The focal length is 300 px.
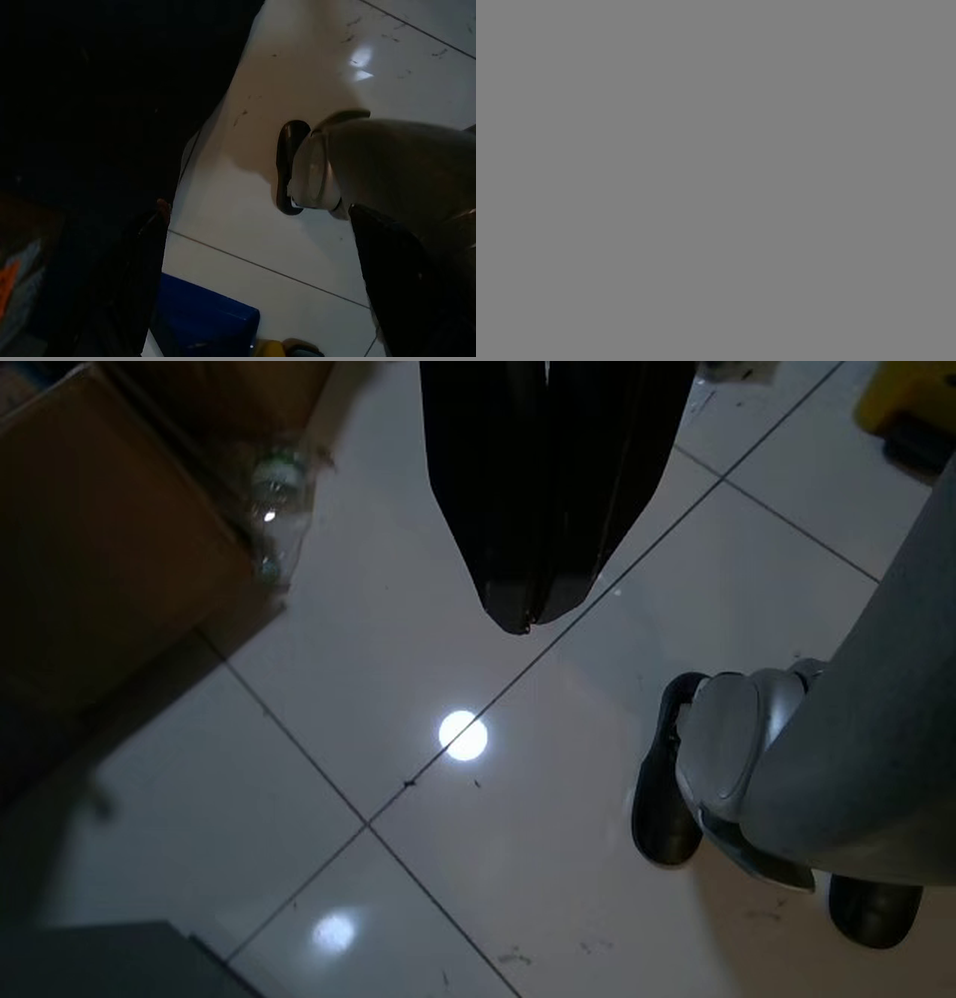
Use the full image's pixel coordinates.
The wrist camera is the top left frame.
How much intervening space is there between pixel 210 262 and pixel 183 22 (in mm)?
439

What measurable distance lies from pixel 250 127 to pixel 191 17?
203mm

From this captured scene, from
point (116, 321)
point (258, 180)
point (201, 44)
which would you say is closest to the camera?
point (116, 321)

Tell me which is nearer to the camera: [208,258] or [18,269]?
[18,269]

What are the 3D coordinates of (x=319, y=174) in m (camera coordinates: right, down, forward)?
(0.069, -0.002, 0.265)

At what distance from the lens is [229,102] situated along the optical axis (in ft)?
1.773

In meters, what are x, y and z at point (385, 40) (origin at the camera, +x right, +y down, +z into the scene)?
(0.258, -0.245, 0.538)

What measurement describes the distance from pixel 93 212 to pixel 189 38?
32.4 cm

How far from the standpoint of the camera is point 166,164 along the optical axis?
1.726 ft

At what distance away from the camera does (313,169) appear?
274 mm

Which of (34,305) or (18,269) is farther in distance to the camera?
(34,305)

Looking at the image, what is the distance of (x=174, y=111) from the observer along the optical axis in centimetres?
50.5

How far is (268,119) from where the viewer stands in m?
0.561

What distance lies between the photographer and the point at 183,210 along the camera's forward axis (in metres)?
0.578

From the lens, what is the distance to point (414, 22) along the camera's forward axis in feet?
1.759

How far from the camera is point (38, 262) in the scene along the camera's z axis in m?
0.454

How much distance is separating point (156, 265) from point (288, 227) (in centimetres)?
54.6
